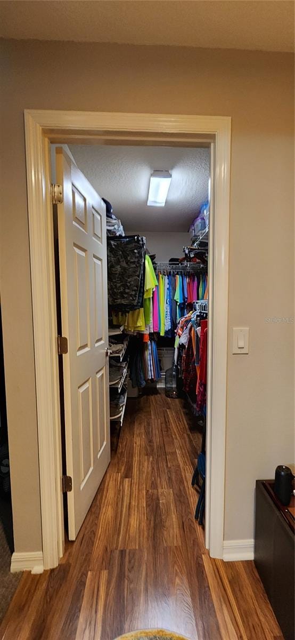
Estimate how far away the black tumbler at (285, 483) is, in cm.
100.7
